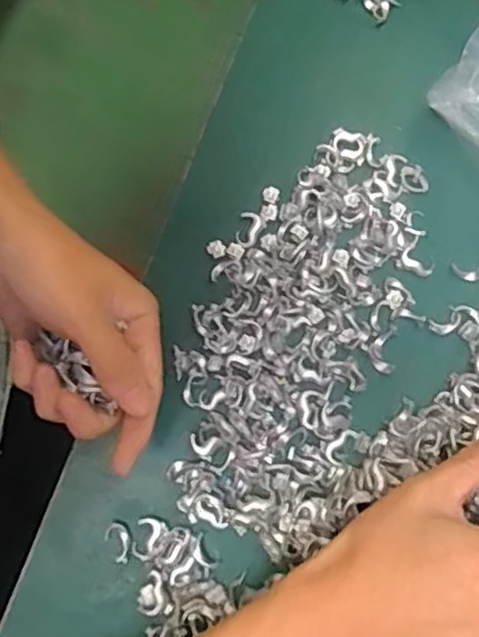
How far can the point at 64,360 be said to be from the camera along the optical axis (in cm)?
31.9

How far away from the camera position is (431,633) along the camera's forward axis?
28.0 centimetres

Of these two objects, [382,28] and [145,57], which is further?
[145,57]

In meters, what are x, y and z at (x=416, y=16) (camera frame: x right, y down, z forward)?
(0.110, -0.187, 0.387)

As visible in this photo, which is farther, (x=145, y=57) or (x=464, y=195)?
(x=145, y=57)

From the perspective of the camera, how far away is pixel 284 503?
35.6 cm

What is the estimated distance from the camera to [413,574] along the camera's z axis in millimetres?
283

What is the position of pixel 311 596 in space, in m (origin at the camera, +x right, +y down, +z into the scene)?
(0.030, 0.110, 0.286)

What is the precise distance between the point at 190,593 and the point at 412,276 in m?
0.20

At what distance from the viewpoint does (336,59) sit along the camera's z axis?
38.3 cm

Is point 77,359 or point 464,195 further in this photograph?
point 464,195

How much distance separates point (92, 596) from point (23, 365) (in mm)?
125

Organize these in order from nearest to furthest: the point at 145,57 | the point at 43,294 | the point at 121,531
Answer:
the point at 43,294 < the point at 121,531 < the point at 145,57

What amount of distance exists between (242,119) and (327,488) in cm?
20.9

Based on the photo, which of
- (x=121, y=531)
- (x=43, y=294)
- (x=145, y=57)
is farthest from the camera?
(x=145, y=57)

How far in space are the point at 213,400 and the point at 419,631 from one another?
0.14 m

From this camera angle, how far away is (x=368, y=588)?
11.18 inches

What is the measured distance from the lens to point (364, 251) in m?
0.37

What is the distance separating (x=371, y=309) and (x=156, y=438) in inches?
5.28

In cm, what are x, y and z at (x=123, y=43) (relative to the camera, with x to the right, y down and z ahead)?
(-21.0, -49.7, 115.3)

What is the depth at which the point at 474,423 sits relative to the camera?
344 millimetres

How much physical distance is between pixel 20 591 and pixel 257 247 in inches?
8.31

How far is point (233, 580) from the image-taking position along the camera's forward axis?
355 mm
